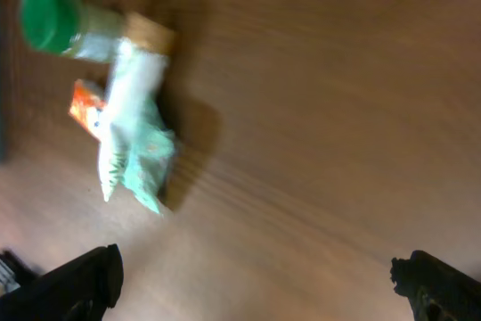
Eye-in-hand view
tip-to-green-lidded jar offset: 0.195 metres to the left; 0.070 metres up; 0.257 metres forward
